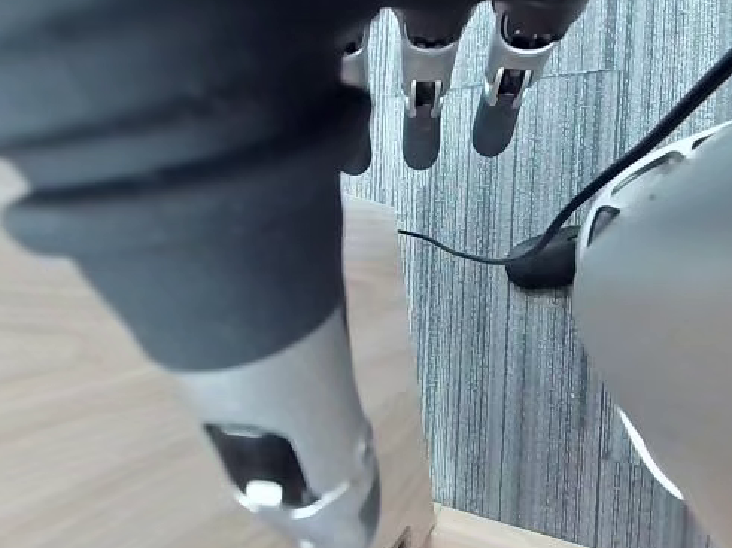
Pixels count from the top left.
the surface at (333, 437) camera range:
6.9 cm.
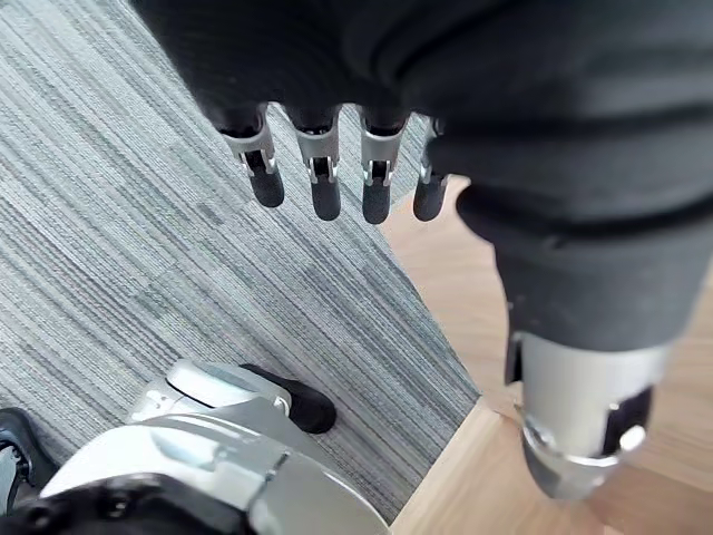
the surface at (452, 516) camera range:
59.0 cm.
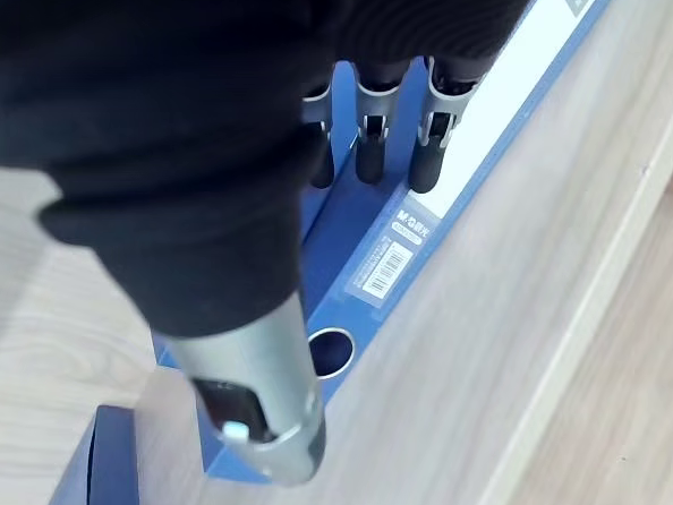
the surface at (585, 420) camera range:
40.4 cm.
